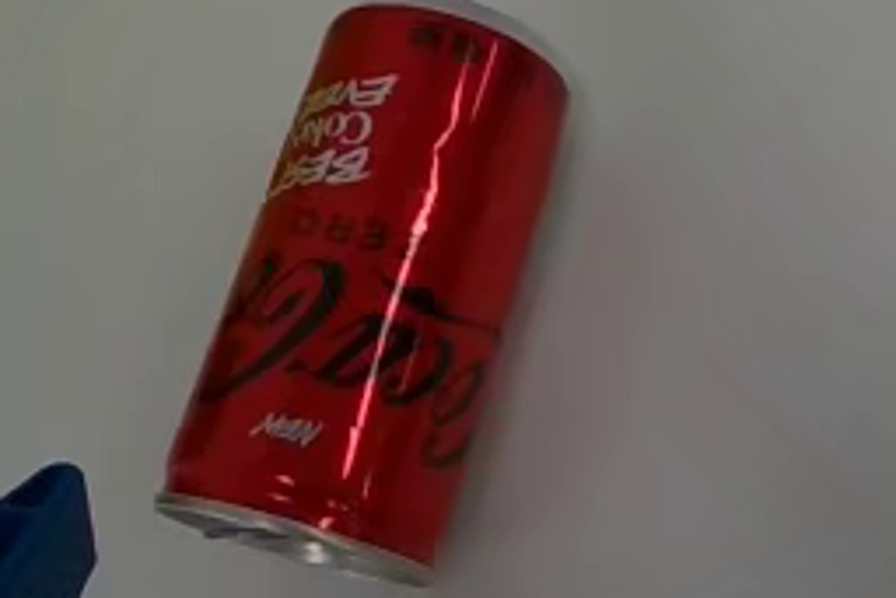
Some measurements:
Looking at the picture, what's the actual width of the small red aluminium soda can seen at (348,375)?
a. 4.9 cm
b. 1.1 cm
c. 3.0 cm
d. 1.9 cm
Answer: a. 4.9 cm
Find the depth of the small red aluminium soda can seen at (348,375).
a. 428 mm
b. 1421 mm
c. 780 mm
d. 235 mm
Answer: d. 235 mm
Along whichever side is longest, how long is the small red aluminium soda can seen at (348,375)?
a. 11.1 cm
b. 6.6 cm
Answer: a. 11.1 cm
